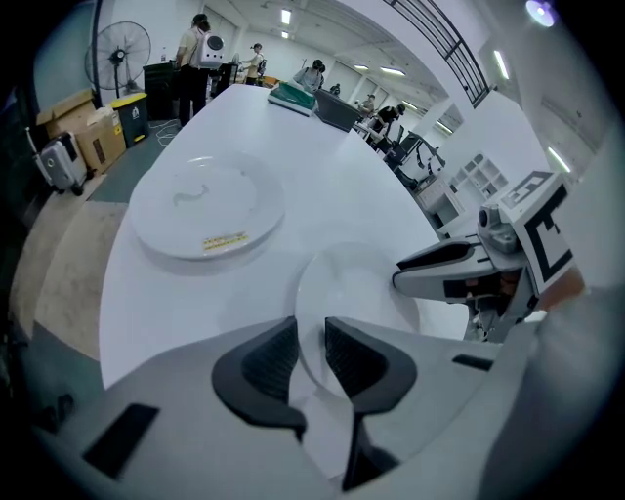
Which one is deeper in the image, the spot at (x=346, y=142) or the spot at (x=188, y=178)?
The spot at (x=346, y=142).

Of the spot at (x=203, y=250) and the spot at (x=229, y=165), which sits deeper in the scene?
Looks like the spot at (x=229, y=165).

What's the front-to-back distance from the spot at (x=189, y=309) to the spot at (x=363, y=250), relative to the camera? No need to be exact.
by 8 centimeters

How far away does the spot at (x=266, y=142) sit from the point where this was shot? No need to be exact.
Looks like 23 centimeters.

